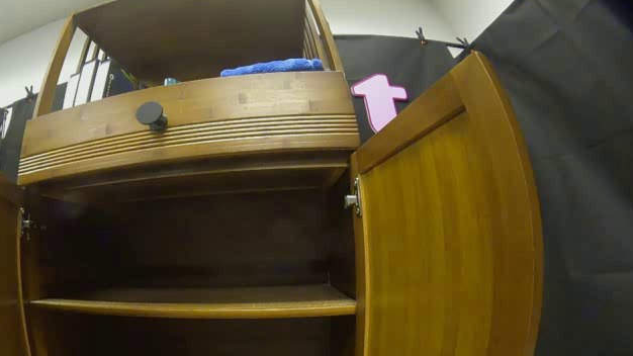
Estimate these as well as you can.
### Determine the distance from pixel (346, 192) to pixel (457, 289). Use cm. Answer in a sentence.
The actual distance between pixel (346, 192) and pixel (457, 289) is close to 31.0 cm.

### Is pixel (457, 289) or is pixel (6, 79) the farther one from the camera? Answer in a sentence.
Of pixel (457, 289) and pixel (6, 79), the more remote from the camera is pixel (6, 79).

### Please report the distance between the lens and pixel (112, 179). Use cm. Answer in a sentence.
Pixel (112, 179) has a depth from the camera of 41.6 cm.

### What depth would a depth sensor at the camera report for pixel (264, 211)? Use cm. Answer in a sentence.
The picture puts pixel (264, 211) at a depth of 80.3 cm.

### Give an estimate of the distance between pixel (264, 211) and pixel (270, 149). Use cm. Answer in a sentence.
The actual distance between pixel (264, 211) and pixel (270, 149) is close to 40.0 cm.

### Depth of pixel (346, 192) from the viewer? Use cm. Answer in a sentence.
Relative to the camera, pixel (346, 192) sits at a depth of 51.5 cm.

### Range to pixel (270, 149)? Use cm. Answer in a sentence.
The depth of pixel (270, 149) is 43.5 cm.

